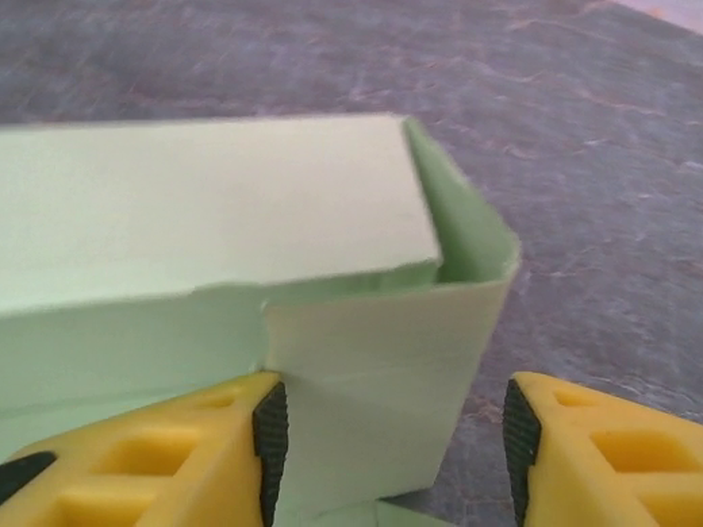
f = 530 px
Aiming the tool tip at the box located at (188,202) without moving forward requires 35 millimetres to the left and 33 millimetres up.
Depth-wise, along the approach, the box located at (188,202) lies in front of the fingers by 12 millimetres.
